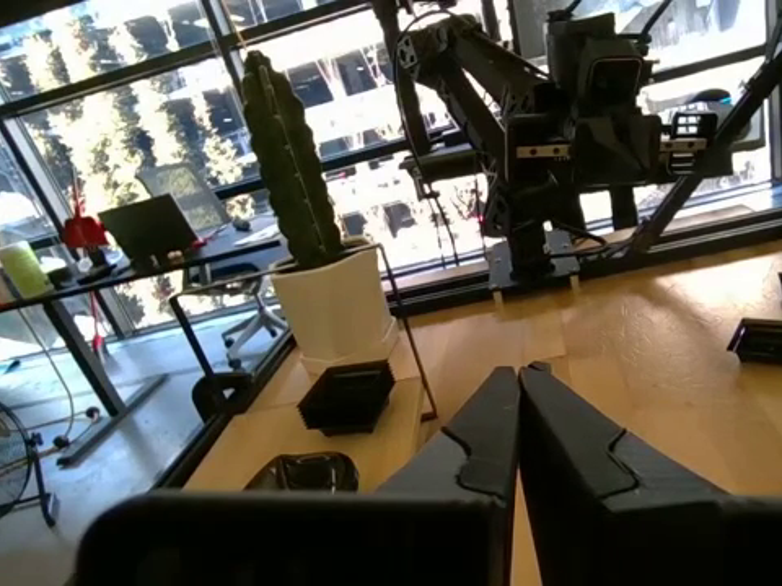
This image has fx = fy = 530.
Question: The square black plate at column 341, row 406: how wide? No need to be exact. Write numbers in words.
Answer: Eight centimetres.

